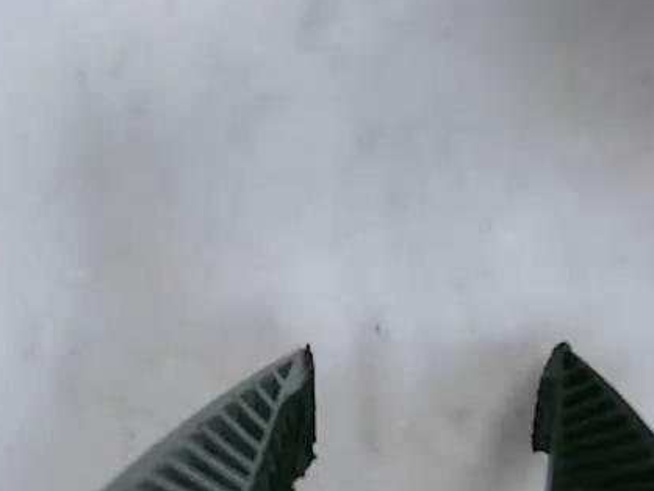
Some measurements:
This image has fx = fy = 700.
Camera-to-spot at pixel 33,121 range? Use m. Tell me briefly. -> Roughly 0.188 metres from the viewpoint.
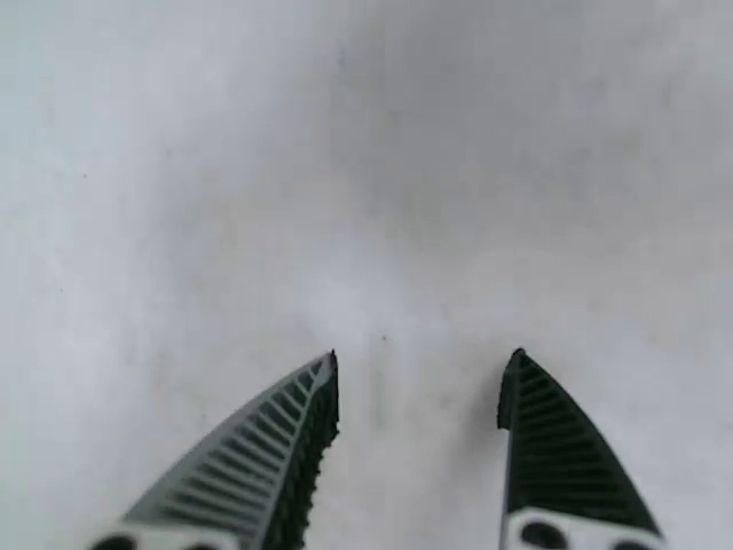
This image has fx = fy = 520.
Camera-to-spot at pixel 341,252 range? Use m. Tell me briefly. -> Roughly 0.152 metres from the viewpoint.
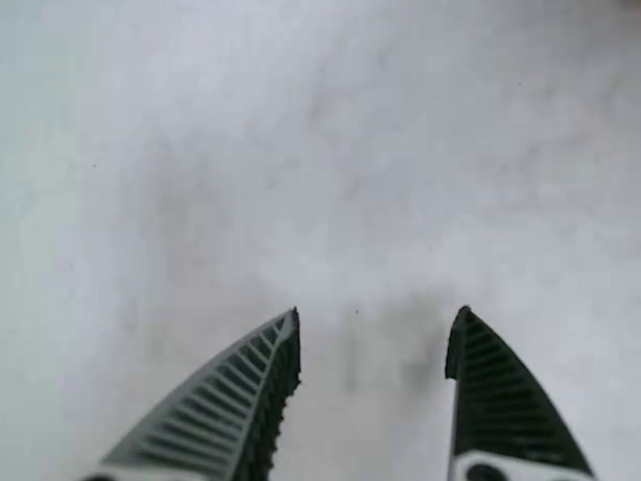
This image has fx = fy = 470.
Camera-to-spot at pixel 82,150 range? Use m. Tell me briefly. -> Roughly 0.190 metres from the viewpoint.
